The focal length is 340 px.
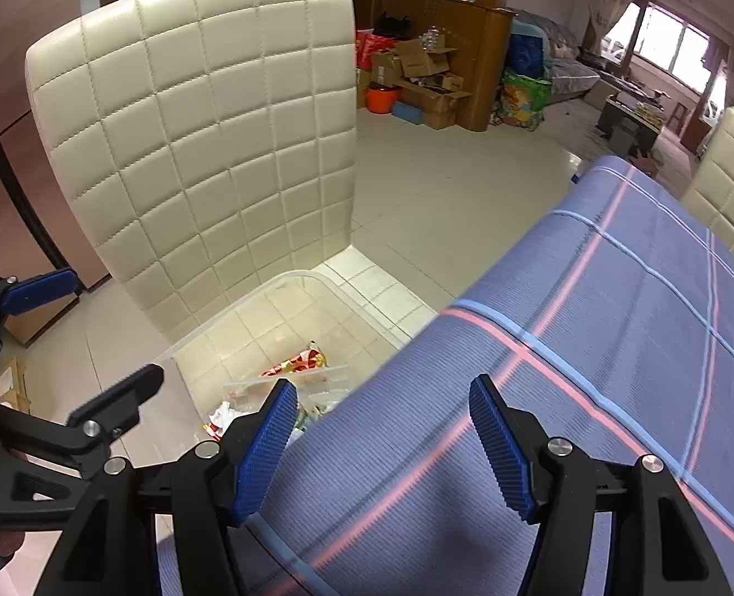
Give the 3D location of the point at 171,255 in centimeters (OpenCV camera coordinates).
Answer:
(-24.6, -5.2, 37.3)

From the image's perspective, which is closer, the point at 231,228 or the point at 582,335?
the point at 582,335

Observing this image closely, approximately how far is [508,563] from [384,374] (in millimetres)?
119

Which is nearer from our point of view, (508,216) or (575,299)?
(575,299)

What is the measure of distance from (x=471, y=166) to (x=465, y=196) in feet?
0.987

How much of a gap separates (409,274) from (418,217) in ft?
1.050

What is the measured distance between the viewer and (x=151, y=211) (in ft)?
1.044

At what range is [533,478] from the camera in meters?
0.066

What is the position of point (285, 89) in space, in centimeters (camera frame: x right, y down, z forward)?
(-9.9, -24.6, 33.9)

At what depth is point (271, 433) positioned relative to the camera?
9.4 cm

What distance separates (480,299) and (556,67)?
3748mm

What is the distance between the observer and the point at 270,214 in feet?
1.495

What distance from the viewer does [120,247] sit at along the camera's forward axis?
0.308 m

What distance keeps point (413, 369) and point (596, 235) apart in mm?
211

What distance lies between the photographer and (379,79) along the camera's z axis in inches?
73.08

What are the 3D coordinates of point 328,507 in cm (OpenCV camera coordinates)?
(-1.8, 9.2, 12.9)

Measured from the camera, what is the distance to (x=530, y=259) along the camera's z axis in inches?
8.90

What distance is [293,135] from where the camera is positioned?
1.281 feet

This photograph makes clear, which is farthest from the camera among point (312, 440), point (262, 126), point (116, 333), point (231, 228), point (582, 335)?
point (116, 333)

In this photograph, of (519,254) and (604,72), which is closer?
(519,254)

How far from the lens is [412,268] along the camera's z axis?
1229mm

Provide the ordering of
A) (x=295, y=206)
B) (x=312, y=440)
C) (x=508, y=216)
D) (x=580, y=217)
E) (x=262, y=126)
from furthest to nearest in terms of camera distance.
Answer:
(x=508, y=216) > (x=295, y=206) > (x=262, y=126) > (x=580, y=217) > (x=312, y=440)

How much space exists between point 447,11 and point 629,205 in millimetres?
2021
